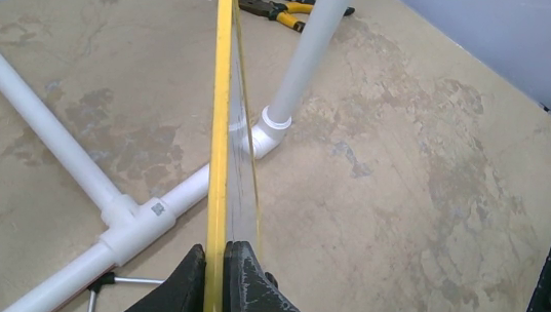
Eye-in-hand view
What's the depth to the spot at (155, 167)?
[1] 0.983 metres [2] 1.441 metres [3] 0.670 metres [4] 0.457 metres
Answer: [4]
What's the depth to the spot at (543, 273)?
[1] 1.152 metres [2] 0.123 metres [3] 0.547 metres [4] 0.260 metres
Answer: [3]
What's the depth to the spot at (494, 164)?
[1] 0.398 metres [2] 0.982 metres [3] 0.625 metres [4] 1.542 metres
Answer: [3]
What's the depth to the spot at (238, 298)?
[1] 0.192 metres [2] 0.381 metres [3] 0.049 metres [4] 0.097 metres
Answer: [4]
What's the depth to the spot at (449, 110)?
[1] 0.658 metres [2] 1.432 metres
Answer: [1]
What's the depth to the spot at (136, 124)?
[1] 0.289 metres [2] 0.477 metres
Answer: [2]
